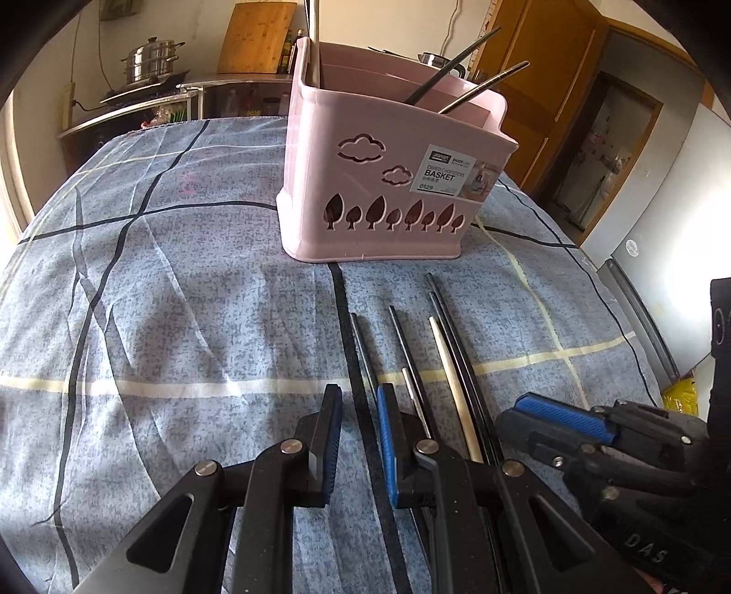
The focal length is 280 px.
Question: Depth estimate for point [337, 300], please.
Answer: approximately 16.3 centimetres

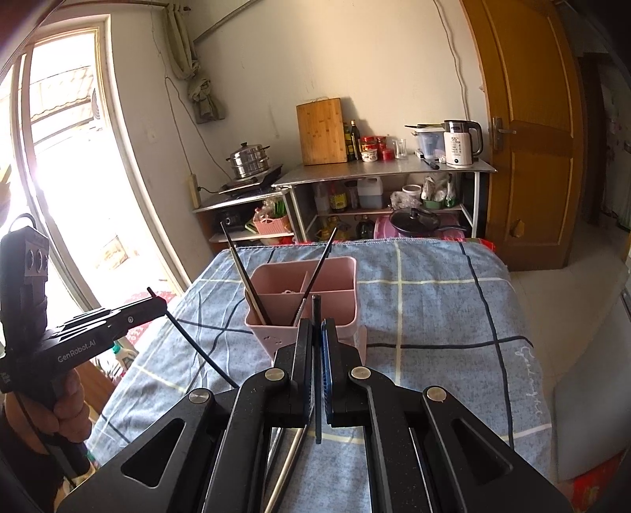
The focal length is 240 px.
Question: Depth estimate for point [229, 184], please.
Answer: approximately 143.6 centimetres

